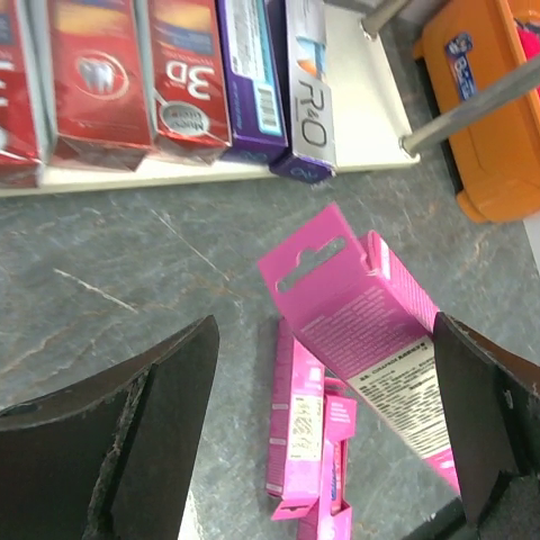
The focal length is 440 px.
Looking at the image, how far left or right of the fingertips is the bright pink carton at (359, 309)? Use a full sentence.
For the fingers to line up with the bright pink carton at (359, 309), the hand should shift 1.2 cm right.
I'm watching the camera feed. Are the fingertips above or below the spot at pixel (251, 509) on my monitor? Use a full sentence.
The fingertips appear above the spot at pixel (251, 509) in the photo.
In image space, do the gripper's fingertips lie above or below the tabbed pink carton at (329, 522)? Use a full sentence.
In the image, the gripper's fingertips are above the tabbed pink carton at (329, 522).
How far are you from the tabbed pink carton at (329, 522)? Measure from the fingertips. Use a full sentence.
The tabbed pink carton at (329, 522) lies roughly 30.8 cm from the fingertips.
